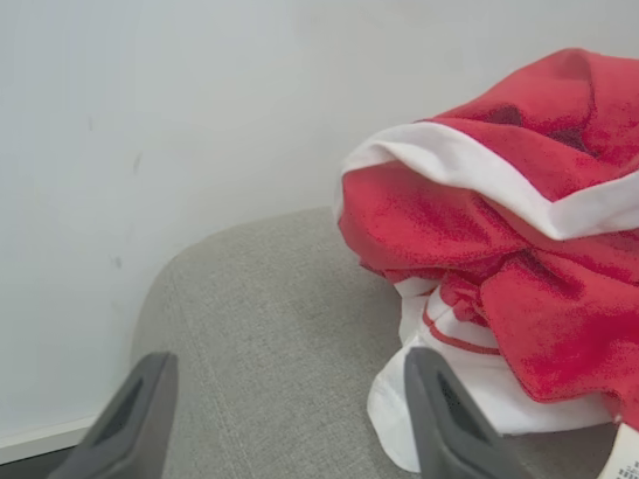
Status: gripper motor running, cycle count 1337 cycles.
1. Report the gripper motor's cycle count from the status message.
The gripper motor's cycle count is 1337 cycles.
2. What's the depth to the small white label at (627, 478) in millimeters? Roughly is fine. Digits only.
160
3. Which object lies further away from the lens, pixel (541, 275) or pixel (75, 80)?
pixel (75, 80)
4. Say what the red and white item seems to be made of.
It seems to be made of soft fabric.
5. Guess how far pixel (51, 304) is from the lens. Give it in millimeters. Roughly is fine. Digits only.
501
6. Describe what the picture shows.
A crumpled red and white cloth item lies on a grey, rounded surface in front of a plain pale wall, with two dark gripper fingers at the bottom of the view.
